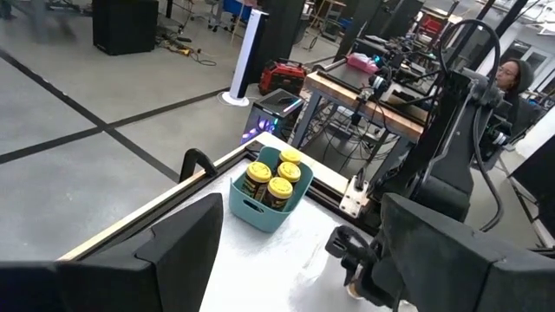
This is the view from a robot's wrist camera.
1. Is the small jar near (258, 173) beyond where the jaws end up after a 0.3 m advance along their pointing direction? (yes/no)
yes
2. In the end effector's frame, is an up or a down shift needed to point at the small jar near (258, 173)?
down
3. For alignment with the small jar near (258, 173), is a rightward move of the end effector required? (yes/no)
no
